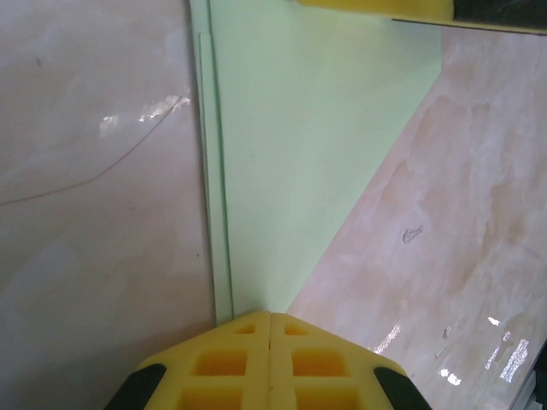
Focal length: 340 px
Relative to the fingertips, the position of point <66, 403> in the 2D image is lower.
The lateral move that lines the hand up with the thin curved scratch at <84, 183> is 35 millimeters left.
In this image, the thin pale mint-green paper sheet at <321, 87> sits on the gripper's right.
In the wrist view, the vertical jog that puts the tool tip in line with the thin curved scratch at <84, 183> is 48 millimeters up.
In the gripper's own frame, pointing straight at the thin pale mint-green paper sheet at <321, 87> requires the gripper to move up.
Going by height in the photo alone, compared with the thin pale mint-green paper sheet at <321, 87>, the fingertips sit lower.
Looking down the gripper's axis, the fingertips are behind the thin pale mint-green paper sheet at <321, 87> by 29 millimeters.
